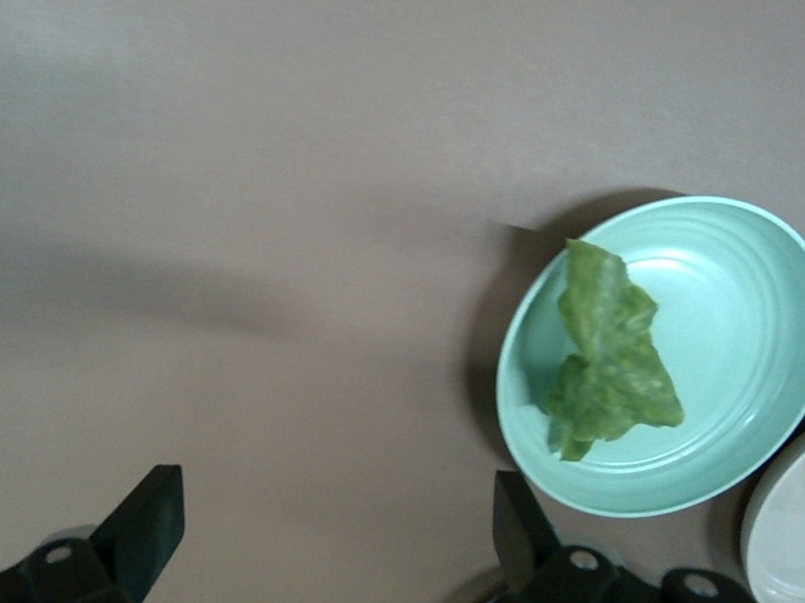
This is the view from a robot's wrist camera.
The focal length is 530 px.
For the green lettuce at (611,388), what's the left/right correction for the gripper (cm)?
12.9 cm to the right, more or less.
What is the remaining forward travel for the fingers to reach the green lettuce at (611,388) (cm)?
It's 9.7 cm.
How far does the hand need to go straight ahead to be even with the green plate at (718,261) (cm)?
Approximately 14.3 cm.
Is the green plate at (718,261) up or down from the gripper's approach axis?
It's up in the gripper's frame.
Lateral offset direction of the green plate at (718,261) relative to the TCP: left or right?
right
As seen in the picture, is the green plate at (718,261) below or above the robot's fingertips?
The green plate at (718,261) appears above the robot's fingertips in the picture.
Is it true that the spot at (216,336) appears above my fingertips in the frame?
Yes.
